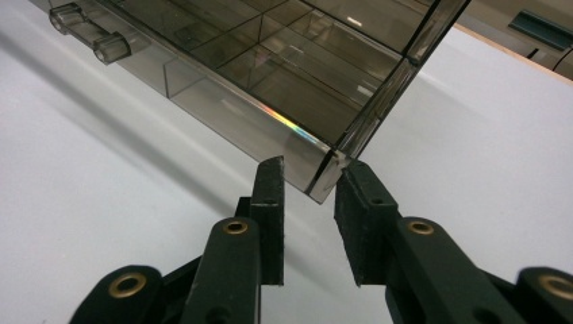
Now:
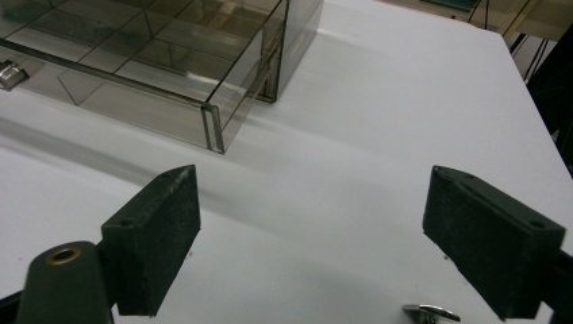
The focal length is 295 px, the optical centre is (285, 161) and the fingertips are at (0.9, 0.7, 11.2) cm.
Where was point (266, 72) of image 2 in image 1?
[370, 130]
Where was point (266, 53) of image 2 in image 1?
[378, 113]
